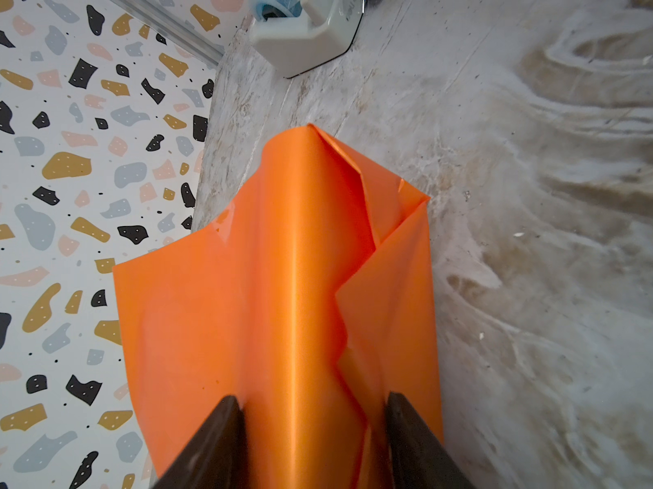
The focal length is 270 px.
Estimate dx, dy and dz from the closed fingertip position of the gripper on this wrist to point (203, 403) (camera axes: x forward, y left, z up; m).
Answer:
(0.017, 0.048, -0.008)

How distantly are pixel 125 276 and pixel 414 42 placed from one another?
23.9 cm

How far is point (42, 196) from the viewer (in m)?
0.397

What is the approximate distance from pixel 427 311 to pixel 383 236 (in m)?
0.038

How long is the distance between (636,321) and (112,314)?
55.4 cm

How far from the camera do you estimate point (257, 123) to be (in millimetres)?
349

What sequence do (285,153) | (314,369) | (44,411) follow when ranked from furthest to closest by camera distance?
(44,411) > (285,153) > (314,369)

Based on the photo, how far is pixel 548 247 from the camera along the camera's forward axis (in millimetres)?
103

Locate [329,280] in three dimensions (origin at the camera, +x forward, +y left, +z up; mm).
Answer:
(78, -1, -10)

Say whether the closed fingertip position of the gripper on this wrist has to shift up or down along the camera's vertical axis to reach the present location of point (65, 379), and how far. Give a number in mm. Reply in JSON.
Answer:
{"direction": "down", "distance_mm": 124}

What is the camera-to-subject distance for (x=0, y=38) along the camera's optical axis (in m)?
0.405

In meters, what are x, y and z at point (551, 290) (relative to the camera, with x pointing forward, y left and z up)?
(0.099, -0.079, -0.015)

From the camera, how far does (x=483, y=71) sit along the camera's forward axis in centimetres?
13.9

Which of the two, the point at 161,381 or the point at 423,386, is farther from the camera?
the point at 161,381

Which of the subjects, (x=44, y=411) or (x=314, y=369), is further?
(x=44, y=411)

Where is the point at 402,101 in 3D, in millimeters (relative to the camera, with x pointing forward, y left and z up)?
(174, -46, 82)

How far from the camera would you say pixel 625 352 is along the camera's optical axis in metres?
0.083

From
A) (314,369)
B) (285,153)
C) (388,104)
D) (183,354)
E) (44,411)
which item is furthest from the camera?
(44,411)

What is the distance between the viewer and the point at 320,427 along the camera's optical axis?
0.215ft

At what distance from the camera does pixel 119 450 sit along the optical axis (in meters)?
0.385

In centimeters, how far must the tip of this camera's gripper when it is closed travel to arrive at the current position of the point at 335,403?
2.9

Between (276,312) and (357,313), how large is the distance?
0.93 inches

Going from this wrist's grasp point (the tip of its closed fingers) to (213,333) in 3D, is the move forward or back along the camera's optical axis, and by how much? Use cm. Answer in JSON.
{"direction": "forward", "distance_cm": 2.2}

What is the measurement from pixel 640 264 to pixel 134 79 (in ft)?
2.280

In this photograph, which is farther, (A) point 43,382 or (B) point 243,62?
(B) point 243,62

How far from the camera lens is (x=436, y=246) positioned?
0.135 meters
